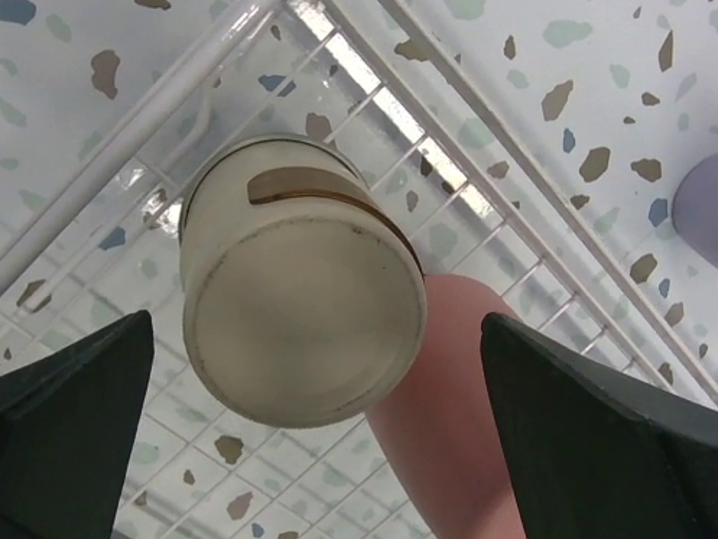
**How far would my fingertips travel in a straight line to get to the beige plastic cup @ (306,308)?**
0.3 inches

